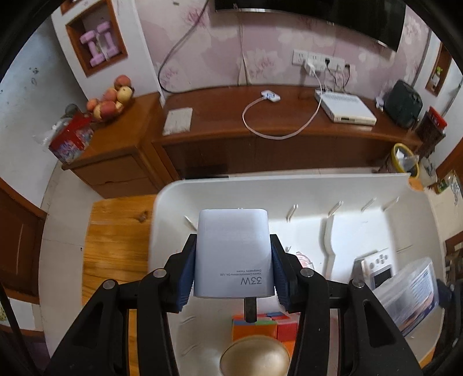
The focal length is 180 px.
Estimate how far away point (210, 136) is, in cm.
69.7
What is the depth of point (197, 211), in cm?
17.6
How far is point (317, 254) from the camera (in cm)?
18.3
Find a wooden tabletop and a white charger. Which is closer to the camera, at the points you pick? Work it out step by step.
Wooden tabletop: pixel (115, 231), depth ≈ 20.9 cm
White charger: pixel (233, 254), depth ≈ 9.4 cm
Compare the depths: 9.4 < 20.9
Answer: white charger
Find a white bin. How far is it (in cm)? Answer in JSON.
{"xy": [173, 190], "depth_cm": 13.7}
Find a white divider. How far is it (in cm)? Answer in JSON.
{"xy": [330, 240], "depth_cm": 17.1}
